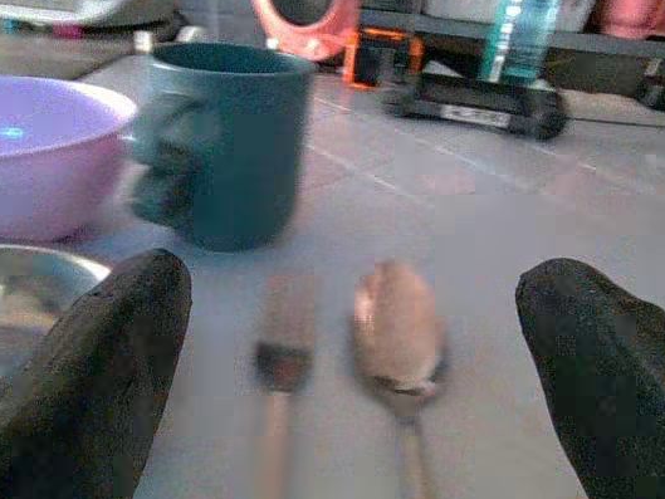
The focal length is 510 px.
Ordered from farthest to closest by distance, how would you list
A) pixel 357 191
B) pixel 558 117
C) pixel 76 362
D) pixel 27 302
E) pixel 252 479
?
pixel 558 117
pixel 357 191
pixel 27 302
pixel 252 479
pixel 76 362

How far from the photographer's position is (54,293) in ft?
0.609

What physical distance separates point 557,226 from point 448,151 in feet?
0.457

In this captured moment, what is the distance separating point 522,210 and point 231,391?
25.3 cm

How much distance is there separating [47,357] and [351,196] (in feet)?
0.932

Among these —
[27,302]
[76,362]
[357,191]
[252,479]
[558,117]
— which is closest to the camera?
[76,362]

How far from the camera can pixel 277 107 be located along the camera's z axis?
21.1 centimetres

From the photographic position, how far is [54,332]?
0.221 ft

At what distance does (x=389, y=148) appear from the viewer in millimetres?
436

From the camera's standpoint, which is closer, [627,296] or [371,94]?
[627,296]

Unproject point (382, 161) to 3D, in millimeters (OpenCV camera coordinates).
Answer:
(39, -70, 405)

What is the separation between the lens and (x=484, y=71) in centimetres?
65.5

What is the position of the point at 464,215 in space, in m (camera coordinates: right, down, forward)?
(0.085, -0.022, 0.334)

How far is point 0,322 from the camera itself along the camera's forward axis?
0.583ft

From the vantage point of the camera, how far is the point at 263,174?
226 mm

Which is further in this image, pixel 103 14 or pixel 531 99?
pixel 103 14

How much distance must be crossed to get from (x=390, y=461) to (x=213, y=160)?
0.135m

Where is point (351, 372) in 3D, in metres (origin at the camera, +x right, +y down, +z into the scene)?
(0.007, 0.046, 0.191)

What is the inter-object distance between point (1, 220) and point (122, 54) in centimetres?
55.6

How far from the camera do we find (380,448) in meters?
0.164

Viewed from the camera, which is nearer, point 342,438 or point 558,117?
point 342,438

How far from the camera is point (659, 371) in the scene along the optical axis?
0.216 ft

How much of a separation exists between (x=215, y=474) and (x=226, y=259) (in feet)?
0.379
